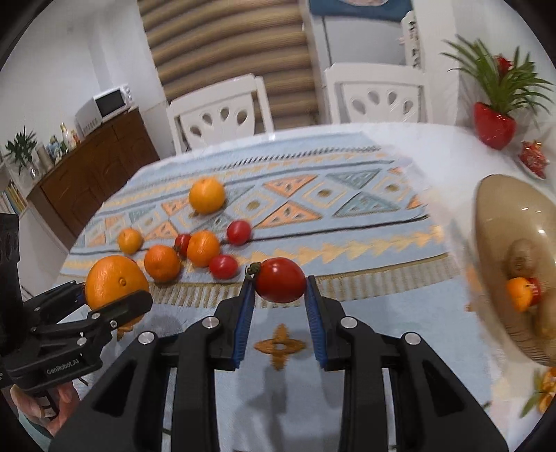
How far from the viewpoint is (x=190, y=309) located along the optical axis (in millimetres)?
206

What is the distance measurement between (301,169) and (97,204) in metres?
1.44

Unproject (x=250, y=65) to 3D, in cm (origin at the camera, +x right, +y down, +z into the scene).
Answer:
(-22.5, -130.0, 132.3)

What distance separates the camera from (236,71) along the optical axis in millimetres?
1355

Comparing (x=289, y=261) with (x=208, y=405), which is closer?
(x=208, y=405)

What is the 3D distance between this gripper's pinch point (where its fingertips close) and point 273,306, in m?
0.07

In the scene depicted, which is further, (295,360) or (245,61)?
(245,61)

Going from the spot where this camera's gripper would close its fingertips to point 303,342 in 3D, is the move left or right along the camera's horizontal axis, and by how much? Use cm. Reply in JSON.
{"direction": "right", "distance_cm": 2.0}

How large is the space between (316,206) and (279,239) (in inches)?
2.65

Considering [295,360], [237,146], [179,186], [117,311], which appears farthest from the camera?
[237,146]

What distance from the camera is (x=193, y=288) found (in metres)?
0.23

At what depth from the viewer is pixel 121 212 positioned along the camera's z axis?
0.39m

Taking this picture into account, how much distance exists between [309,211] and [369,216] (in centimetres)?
7.6

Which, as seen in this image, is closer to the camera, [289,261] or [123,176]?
[289,261]

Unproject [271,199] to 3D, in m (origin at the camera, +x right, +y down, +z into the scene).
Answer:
(-0.010, -0.044, 0.304)

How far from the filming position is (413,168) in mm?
295

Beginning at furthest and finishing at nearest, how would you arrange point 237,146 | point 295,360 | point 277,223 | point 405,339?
point 237,146, point 277,223, point 295,360, point 405,339

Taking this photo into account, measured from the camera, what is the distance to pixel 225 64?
4.286 feet

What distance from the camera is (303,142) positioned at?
45.1 cm

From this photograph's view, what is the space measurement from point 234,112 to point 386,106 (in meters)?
0.51

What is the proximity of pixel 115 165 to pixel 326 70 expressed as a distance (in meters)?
1.52

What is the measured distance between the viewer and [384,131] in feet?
1.46

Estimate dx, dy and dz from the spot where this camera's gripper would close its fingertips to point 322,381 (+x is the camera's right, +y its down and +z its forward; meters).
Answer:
(0.033, 0.083, 0.007)

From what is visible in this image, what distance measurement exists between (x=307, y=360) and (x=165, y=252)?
0.616ft

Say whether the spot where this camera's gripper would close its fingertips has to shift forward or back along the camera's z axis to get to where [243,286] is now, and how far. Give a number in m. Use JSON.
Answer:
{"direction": "back", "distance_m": 0.023}

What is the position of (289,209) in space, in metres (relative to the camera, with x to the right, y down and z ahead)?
(0.015, -0.027, 0.282)

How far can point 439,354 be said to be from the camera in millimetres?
118
